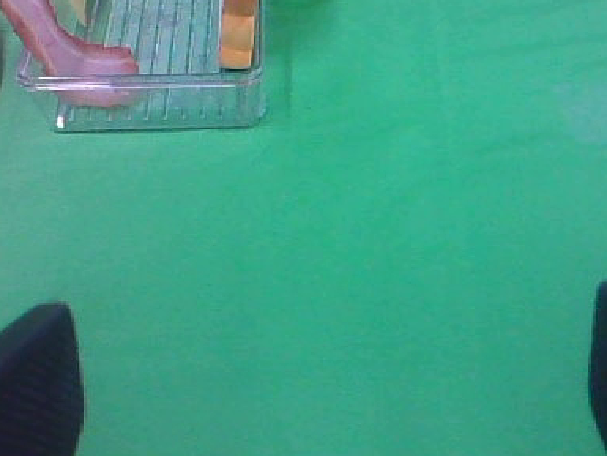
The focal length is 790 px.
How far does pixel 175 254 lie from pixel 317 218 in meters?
0.075

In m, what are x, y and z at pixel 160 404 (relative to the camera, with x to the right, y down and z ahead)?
(-0.063, 0.077, 0.363)

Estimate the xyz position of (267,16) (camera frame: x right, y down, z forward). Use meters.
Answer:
(-0.024, -0.137, 0.501)

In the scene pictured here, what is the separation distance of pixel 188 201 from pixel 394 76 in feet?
0.488

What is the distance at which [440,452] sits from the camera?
35.1cm

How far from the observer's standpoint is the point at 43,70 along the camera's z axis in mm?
434

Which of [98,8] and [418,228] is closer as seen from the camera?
[418,228]

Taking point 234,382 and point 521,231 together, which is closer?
point 234,382

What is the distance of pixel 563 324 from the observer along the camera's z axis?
382 mm

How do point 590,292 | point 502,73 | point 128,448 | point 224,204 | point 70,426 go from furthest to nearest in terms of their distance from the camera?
point 502,73, point 224,204, point 590,292, point 128,448, point 70,426

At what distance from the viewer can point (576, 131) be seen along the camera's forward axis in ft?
1.469

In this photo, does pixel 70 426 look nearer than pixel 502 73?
Yes

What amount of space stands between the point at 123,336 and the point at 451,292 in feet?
0.520

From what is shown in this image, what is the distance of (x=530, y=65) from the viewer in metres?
0.477

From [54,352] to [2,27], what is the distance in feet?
1.441

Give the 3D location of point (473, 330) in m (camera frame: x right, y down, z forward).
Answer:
(0.081, 0.048, 0.381)

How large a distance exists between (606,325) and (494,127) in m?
0.348

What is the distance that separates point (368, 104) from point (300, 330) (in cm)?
14.9

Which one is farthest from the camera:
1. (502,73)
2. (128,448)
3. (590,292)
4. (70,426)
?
(502,73)

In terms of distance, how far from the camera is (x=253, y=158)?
1.439ft

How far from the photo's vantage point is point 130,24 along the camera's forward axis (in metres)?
0.497

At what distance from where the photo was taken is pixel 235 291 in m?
0.393

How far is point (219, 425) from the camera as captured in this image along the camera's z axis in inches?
14.11
